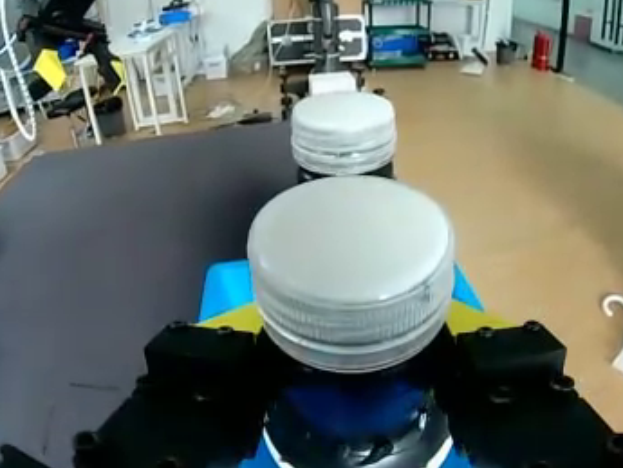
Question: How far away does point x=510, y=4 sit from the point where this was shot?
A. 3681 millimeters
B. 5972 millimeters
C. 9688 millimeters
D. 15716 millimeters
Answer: A

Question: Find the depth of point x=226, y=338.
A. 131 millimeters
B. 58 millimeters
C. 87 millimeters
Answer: C

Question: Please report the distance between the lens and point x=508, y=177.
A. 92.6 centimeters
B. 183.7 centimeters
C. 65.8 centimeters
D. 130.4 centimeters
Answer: B

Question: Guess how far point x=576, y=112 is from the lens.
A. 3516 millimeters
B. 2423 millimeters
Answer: B

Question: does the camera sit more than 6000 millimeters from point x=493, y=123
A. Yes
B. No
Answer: B

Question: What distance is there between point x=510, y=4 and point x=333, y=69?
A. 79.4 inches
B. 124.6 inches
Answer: B

